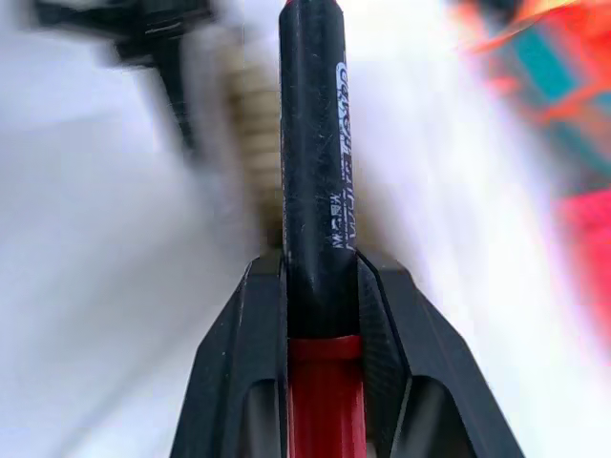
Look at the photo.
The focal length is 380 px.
depth at the spot at 410,336: 62 millimeters
est. distance the black-and-red marker at 315,172 to the spot at 298,37: 35 millimeters
which farther the black-and-red marker at 315,172 vs the spot at 431,198: The spot at 431,198
depth reading for the spot at 299,52: 93 millimeters
closer one (the spot at 339,179, the spot at 106,418): The spot at 339,179
3D dist the spot at 339,179 to the spot at 431,198: 287 millimeters
dist the spot at 424,349 to the spot at 410,336: 3 millimeters
